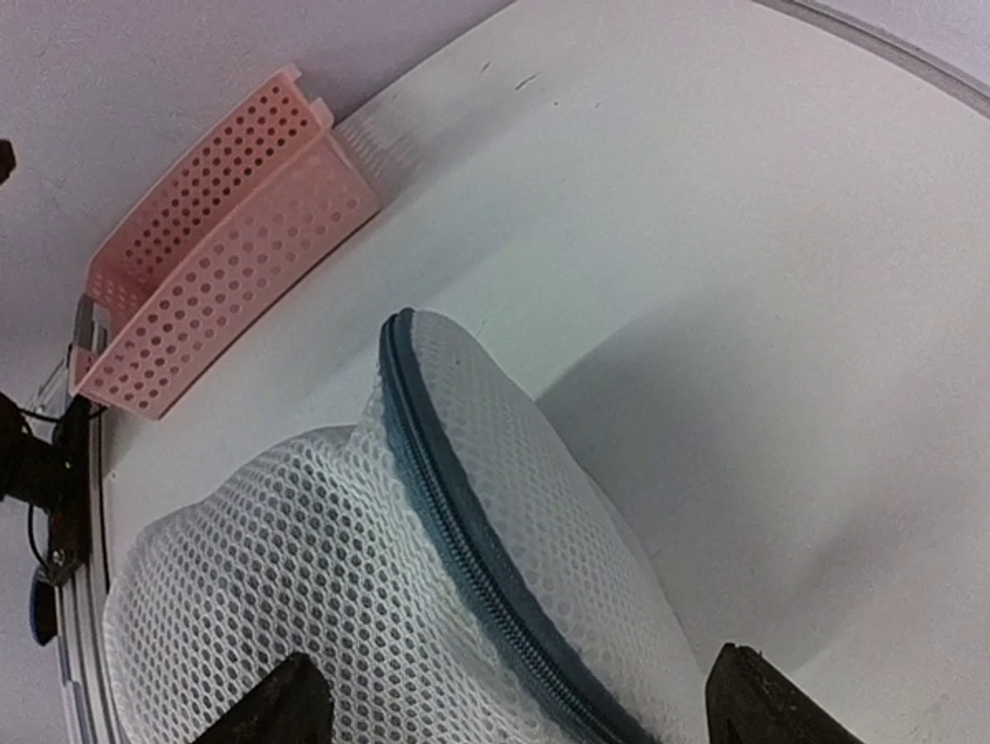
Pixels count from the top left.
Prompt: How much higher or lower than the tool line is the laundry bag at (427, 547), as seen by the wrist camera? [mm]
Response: Up by 17 millimetres.

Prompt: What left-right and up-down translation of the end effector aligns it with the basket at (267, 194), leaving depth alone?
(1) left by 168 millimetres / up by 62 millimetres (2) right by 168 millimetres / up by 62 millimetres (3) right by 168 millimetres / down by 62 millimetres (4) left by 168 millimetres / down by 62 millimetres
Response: 1

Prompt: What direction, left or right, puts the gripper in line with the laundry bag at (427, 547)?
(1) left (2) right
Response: 1

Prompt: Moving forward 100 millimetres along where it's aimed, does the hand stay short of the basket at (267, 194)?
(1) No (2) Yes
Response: 2

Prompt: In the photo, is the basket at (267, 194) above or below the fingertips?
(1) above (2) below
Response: 1

